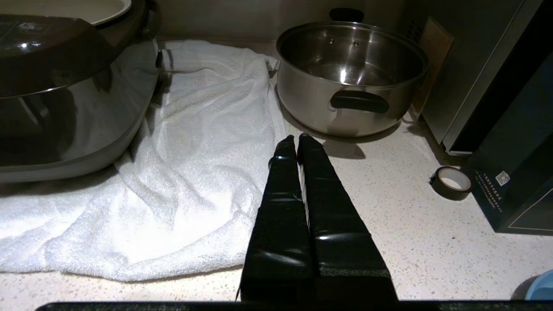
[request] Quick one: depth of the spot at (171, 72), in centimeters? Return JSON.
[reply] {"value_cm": 57.4}
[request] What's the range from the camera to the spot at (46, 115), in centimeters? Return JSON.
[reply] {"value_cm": 27.2}
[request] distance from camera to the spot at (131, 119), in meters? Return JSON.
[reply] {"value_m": 0.363}
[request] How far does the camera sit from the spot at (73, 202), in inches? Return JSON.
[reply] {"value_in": 13.8}
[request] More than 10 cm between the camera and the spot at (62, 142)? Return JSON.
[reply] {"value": true}
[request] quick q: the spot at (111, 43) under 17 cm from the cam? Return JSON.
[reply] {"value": false}
